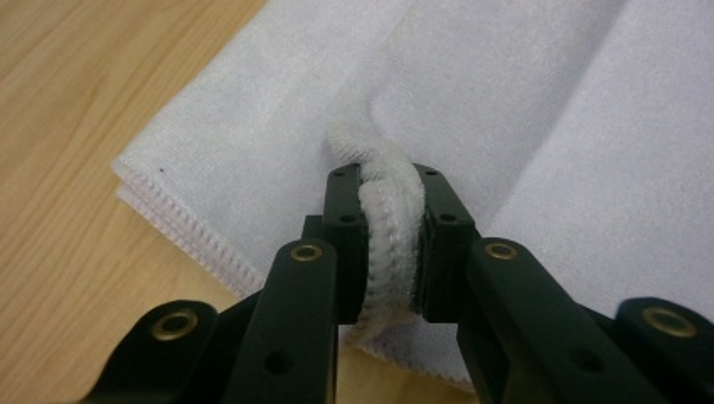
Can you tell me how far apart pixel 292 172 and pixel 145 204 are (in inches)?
2.07

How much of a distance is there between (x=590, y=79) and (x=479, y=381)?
0.113 metres

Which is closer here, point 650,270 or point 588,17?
point 650,270

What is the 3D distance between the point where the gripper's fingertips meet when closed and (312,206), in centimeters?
2.6

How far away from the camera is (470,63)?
135 millimetres

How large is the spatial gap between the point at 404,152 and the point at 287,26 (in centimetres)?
8.7

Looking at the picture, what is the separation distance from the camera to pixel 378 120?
0.432 ft

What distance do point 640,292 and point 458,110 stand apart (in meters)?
0.075

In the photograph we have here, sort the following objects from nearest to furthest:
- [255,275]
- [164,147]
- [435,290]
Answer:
[435,290], [255,275], [164,147]

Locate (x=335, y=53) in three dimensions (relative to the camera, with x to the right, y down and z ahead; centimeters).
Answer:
(-0.9, -6.2, 15.2)

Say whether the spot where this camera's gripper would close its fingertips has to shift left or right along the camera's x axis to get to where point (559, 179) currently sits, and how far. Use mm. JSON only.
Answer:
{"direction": "right", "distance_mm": 51}

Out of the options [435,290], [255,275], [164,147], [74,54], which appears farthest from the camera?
[74,54]

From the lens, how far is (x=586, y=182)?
10.8cm

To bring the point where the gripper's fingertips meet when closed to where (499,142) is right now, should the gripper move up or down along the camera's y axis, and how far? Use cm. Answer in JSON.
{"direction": "up", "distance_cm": 2.1}

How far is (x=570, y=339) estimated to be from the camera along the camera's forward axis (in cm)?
5.3

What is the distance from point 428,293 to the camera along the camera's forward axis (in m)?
0.085

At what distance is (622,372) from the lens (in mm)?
47

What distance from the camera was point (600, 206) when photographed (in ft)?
0.342

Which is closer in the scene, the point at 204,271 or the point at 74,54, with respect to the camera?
the point at 204,271

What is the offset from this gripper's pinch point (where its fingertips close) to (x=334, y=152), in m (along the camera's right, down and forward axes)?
(-0.018, -0.019, 0.011)

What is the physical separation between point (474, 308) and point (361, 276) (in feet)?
0.083

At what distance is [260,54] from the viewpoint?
156 millimetres

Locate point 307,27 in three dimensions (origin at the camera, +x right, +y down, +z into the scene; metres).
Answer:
(-0.022, -0.077, 0.161)

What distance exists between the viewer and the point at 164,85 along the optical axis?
16.2 centimetres

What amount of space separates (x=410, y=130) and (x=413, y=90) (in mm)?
18

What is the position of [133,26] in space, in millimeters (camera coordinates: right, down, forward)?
(-112, -88, 181)

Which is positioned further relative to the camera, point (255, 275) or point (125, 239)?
point (125, 239)
